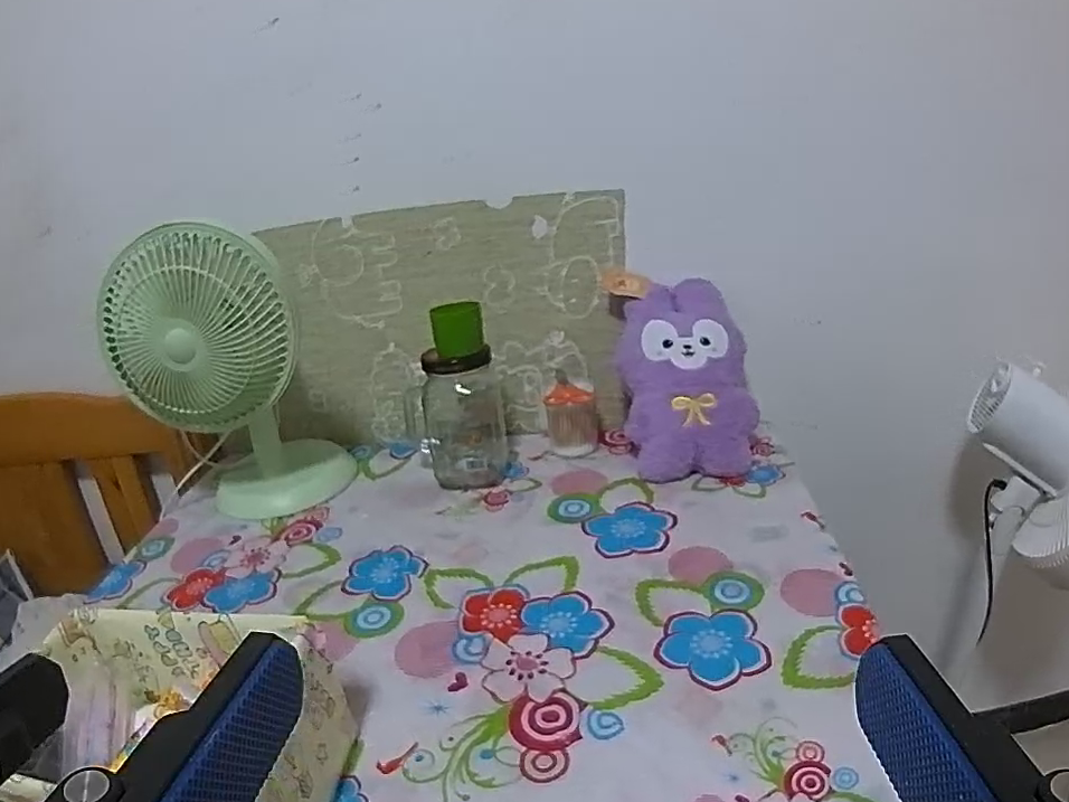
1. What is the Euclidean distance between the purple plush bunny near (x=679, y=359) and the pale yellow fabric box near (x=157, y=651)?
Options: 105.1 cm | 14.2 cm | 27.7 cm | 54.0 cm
54.0 cm
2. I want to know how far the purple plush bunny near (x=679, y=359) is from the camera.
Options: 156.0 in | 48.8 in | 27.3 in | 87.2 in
27.3 in
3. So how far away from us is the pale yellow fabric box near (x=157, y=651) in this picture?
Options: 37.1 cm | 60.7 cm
37.1 cm
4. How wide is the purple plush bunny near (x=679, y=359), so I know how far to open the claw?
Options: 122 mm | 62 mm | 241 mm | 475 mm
122 mm
